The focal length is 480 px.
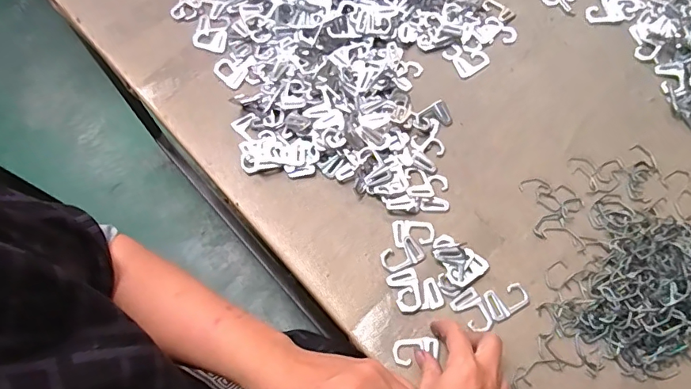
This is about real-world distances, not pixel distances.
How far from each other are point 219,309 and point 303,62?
33.3 centimetres

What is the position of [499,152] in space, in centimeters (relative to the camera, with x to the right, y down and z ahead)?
(17.1, -4.6, 53.3)

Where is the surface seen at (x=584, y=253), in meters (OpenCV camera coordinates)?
(0.242, 0.059, 0.480)

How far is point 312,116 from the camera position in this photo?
540 millimetres

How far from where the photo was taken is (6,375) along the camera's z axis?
0.709ft

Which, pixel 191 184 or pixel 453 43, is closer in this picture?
pixel 453 43

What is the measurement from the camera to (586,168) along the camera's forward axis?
520 millimetres

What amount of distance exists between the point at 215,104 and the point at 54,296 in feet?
1.225

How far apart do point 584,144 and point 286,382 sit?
413 mm

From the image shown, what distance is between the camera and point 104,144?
1.546 meters

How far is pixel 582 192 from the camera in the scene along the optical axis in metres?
0.511

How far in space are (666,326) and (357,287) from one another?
285mm

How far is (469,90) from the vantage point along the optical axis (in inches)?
22.68

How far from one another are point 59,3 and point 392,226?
1.771 ft

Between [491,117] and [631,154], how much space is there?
6.16 inches

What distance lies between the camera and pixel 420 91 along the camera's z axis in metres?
0.578

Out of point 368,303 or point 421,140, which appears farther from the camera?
point 421,140

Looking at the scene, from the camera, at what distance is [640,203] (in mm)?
502

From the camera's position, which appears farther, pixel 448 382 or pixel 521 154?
pixel 521 154

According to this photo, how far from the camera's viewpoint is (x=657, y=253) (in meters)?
0.451

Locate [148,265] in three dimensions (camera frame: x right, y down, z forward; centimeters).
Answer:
(-15.6, 5.7, 38.3)

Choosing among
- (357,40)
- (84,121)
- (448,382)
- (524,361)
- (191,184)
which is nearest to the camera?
(448,382)

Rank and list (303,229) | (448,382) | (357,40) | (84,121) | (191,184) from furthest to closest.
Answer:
1. (84,121)
2. (191,184)
3. (357,40)
4. (303,229)
5. (448,382)
